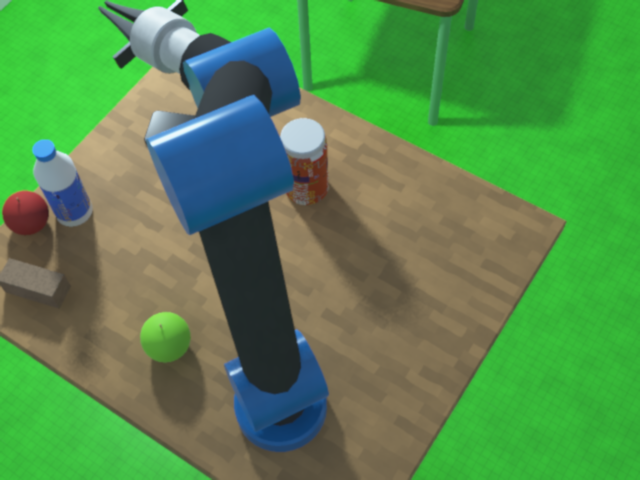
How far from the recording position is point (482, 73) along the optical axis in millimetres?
2689

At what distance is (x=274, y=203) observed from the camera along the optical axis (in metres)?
1.435

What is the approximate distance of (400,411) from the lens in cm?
125.8

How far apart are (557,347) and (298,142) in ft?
3.882

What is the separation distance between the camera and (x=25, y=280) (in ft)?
4.374

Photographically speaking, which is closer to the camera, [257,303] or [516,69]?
[257,303]

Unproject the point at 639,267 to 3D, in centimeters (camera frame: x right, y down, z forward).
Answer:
(82.1, 7.1, 235.2)

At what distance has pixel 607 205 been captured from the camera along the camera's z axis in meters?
2.448

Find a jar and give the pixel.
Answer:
(307, 160)

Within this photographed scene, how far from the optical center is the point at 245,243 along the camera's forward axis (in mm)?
878

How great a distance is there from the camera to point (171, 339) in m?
1.258

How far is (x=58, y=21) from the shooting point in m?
2.842

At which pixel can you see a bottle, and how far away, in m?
(61, 184), 1.330 m

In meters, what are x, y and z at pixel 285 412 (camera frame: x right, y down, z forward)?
(-0.043, 0.216, 1.146)

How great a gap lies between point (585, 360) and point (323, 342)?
1.127 meters

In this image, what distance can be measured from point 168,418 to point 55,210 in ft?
1.220

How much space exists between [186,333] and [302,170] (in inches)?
11.43

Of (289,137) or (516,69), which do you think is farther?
(516,69)

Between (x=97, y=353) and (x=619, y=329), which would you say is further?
(x=619, y=329)
